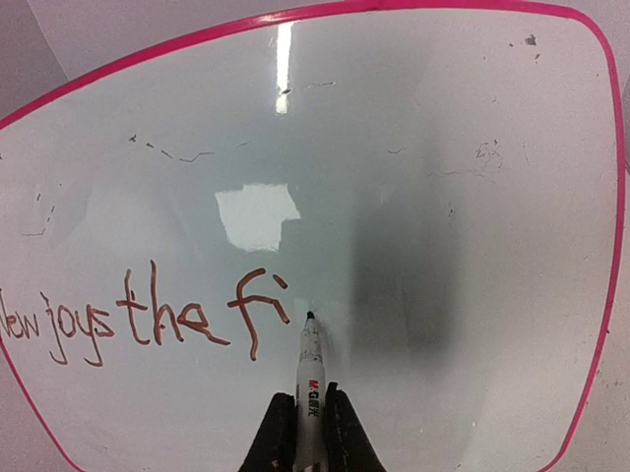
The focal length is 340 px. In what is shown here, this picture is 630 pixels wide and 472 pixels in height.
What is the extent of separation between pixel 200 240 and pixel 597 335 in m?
0.218

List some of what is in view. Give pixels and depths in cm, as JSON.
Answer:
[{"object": "marker", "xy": [308, 369], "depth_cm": 10.0}]

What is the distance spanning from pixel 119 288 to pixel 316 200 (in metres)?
0.104

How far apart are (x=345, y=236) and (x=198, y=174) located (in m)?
0.065

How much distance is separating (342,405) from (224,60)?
0.128 m

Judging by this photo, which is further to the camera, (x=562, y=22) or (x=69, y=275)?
(x=69, y=275)

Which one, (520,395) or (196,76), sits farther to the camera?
(520,395)

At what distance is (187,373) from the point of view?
0.158m

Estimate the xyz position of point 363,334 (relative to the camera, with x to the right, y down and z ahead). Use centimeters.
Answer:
(2.5, 4.3, 14.7)

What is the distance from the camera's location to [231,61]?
119mm

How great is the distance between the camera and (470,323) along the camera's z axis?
0.469ft

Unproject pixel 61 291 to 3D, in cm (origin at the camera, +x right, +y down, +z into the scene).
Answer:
(-13.5, 2.9, 15.1)

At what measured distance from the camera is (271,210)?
5.27 inches

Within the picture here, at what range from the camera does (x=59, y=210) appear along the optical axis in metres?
0.141

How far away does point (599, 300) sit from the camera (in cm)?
13.5

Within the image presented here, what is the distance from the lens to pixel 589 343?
5.57 inches

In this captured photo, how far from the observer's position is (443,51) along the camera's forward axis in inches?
4.44
